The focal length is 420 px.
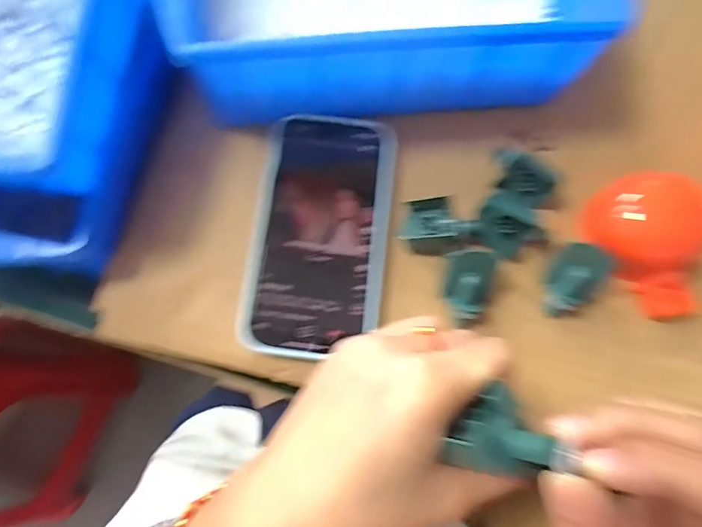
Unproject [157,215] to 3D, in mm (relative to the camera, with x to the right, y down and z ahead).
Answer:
(-122, -30, 259)

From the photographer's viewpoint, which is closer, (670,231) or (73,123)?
(73,123)

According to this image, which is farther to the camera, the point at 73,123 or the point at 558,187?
the point at 558,187

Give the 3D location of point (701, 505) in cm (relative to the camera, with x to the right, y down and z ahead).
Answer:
(8.9, 6.2, 11.1)

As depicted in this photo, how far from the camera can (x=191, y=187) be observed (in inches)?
10.53

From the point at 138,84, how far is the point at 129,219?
84mm

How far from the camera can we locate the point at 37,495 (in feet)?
2.478

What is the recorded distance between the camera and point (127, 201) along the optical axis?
0.856ft

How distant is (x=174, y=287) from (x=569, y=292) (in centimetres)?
22.9

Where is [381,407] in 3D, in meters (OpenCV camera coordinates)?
(0.010, 0.050, 0.145)

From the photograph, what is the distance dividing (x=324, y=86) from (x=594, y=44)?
15.3 cm

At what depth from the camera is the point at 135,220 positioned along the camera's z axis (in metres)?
0.258

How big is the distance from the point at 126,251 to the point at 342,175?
0.462ft

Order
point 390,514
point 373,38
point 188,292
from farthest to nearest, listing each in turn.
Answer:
point 188,292 → point 373,38 → point 390,514

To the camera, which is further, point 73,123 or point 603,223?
point 603,223

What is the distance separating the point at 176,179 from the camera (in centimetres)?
26.7

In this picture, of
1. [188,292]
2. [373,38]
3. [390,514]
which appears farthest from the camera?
[188,292]

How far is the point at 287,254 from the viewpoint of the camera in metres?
0.245

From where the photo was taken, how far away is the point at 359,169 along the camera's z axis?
26.3 centimetres

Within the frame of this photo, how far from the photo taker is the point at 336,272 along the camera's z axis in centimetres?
24.7

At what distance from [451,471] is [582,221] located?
7.01 inches

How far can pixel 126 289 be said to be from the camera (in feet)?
0.803

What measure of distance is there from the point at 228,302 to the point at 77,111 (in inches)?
5.24
